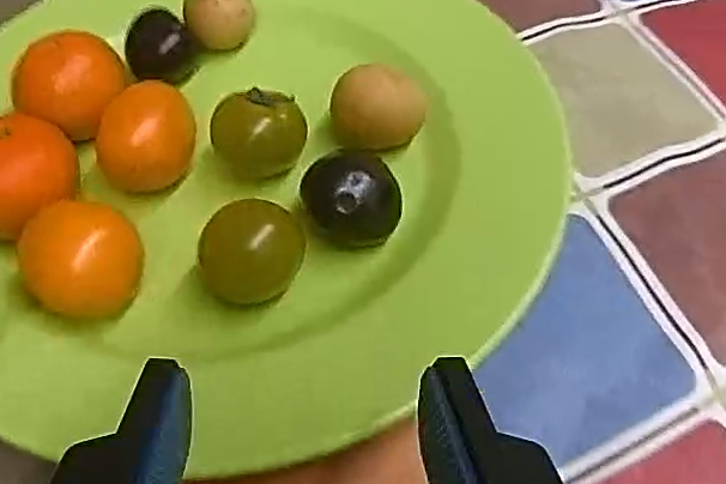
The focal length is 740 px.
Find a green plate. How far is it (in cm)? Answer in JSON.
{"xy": [296, 379], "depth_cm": 17.3}
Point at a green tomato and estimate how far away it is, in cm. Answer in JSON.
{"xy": [256, 129], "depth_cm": 21.8}
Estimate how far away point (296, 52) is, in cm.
27.2
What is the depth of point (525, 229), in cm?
19.4
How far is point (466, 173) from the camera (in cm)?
21.7
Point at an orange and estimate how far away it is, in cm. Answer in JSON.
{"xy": [17, 162], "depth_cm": 20.4}
